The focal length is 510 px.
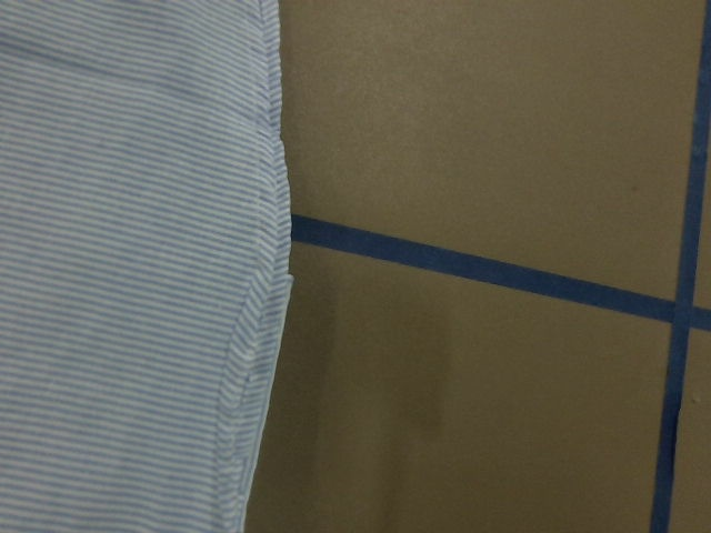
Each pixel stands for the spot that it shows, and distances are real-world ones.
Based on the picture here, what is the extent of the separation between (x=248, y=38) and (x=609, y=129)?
0.161 m

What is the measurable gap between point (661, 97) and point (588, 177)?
0.060m

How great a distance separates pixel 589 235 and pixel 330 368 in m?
0.127

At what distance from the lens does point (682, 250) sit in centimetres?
23.5

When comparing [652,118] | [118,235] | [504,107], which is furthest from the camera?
[652,118]

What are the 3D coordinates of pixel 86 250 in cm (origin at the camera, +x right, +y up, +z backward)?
(-8.6, 0.5, -16.2)

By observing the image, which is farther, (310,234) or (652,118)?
(652,118)

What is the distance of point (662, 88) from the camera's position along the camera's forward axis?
0.791 feet

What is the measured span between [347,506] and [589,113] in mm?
193

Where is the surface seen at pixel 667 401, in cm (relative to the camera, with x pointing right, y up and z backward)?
(13.7, -6.0, -22.6)

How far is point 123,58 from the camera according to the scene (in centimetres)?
17.1

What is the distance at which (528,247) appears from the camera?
21.4 centimetres

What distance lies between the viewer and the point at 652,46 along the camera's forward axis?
0.793 feet

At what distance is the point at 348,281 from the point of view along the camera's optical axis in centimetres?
19.2

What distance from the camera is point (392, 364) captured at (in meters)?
0.194

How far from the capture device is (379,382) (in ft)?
0.629

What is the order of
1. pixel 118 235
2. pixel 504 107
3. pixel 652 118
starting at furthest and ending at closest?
1. pixel 652 118
2. pixel 504 107
3. pixel 118 235

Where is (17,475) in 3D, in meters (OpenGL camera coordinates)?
(-0.101, -0.063, -0.151)

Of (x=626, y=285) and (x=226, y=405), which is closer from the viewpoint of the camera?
(x=226, y=405)

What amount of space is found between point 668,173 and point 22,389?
27.0 cm

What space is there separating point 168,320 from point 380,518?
10.4cm

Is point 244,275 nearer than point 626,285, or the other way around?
point 244,275

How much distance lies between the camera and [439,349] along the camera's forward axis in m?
0.199
